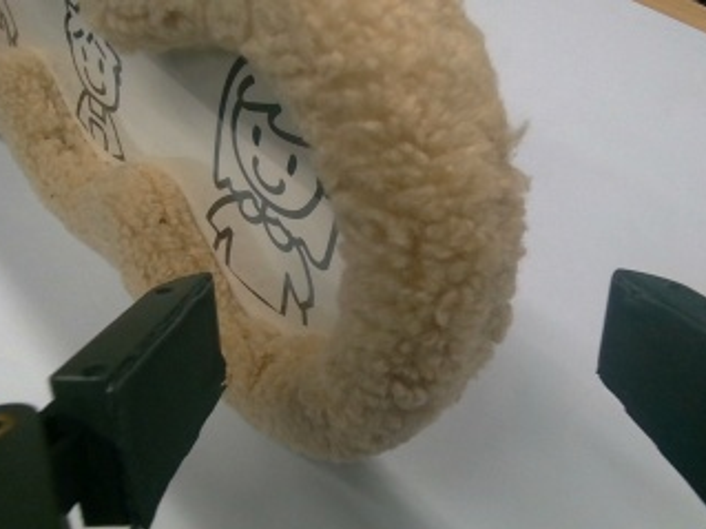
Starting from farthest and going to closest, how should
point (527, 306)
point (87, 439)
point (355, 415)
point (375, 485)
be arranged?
point (527, 306)
point (375, 485)
point (355, 415)
point (87, 439)

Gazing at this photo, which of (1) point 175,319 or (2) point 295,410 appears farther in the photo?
(2) point 295,410

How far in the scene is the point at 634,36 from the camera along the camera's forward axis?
0.318 m

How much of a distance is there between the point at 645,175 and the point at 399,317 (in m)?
0.223

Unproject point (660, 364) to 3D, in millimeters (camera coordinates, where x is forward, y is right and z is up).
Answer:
(77, 51, -16)

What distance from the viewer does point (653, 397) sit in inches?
3.10

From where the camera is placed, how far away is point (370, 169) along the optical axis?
0.067m

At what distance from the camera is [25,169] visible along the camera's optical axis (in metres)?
0.180

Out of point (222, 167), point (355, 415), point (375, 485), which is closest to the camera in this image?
point (355, 415)

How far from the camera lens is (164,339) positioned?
74 millimetres

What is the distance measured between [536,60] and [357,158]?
0.882 feet

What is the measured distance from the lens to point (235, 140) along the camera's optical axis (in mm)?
104

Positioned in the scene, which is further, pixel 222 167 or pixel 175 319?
pixel 222 167

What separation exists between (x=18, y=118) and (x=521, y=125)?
0.221 meters

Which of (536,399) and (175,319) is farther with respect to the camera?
(536,399)

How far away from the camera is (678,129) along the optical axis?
26.4 cm

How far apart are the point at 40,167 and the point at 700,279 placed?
0.267 m

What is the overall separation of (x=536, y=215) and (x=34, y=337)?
200 millimetres

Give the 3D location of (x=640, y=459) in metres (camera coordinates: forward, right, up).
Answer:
(0.155, 0.095, -0.065)

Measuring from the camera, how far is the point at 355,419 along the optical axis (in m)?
0.087

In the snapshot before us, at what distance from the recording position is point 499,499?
144 millimetres

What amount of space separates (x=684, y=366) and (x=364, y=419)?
5.2 centimetres

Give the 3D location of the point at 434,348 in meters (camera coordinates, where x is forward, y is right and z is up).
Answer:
(0.073, 0.013, -0.013)
